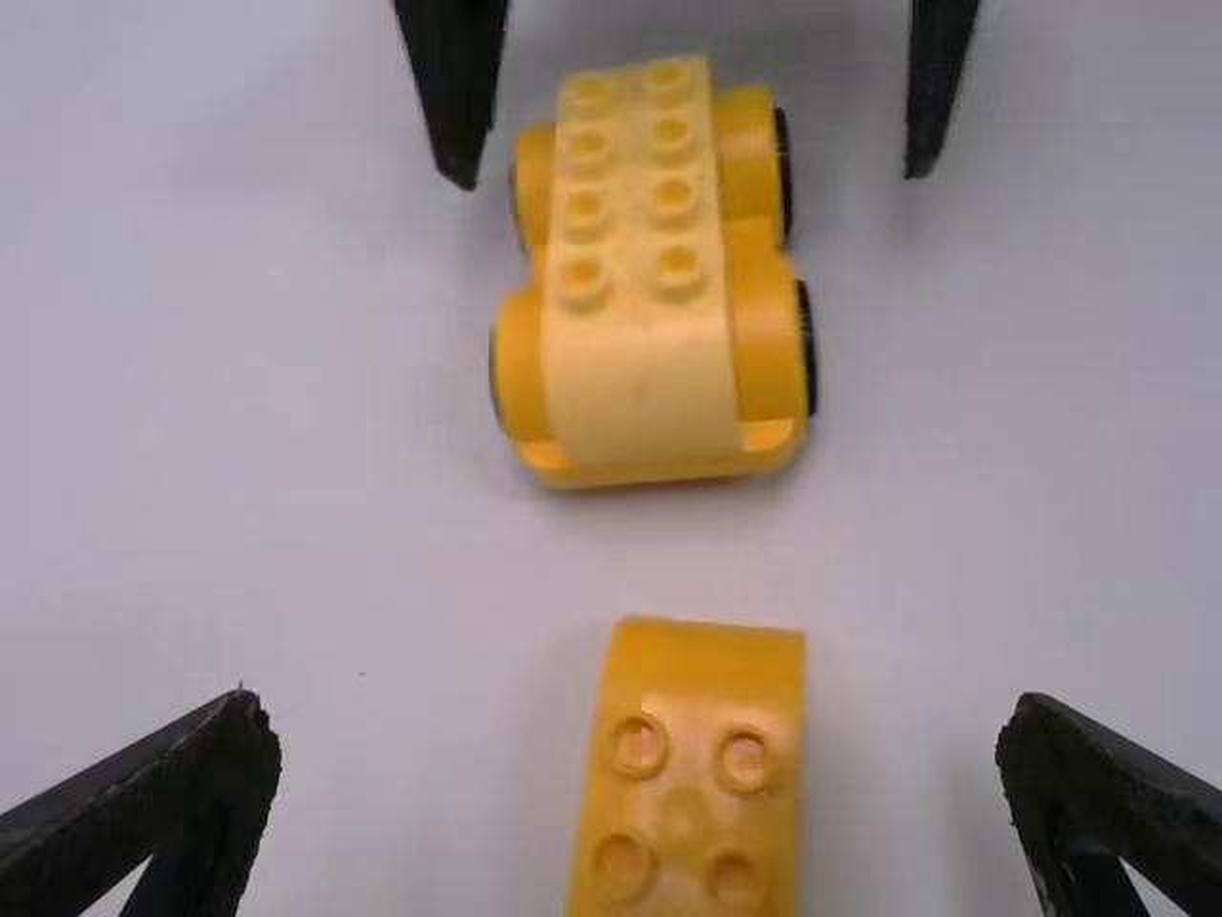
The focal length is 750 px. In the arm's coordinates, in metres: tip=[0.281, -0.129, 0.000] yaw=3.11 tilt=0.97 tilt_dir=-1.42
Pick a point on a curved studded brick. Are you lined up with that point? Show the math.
Curved studded brick: at (686, 791)
Where the gripper would land if lowered straight down: (659, 752)
Error right in the image: about 0.004 m
Error up in the image: about -0.006 m
Image right, in the arm's axes = (cos(yaw), sin(yaw)) = (cos(3.11), sin(3.11)) = (-1.000, 0.032)
Image up, in the arm's axes = (-sin(yaw), cos(yaw)) = (-0.032, -1.000)
Move = error right * image right + error up * image up = 0.004 * (-1.000, 0.032) + (-0.006) * (-0.032, -1.000) = (-0.004, 0.006) m
Goal = tip + move = (0.281, -0.129) + (-0.004, 0.006) = (0.277, -0.123) m
Distance to move = sqrt((-0.004)^2 + 0.006^2) = 0.007 m
Lined up (within 0.02 m)? 0.007 < 0.02, so yes
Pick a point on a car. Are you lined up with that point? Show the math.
Car: at (640, 308)
Where the gripper would land if lowered straight down: (659, 752)
Error right in the image: about 0.003 m
Error up in the image: about 0.067 m
Image right, in the arm's axes = (cos(yaw), sin(yaw)) = (cos(3.11), sin(3.11)) = (-1.000, 0.032)
Image up, in the arm's axes = (-sin(yaw), cos(yaw)) = (-0.032, -1.000)
Move = error right * image right + error up * image up = 0.003 * (-1.000, 0.032) + 0.067 * (-0.032, -1.000) = (-0.005, -0.067) m
Goal = tip + move = (0.281, -0.129) + (-0.005, -0.067) = (0.276, -0.196) m
Distance to move = sqrt((-0.005)^2 + (-0.067)^2) = 0.067 m
Lined up (within 0.02 m)? 0.067 >= 0.02, so no
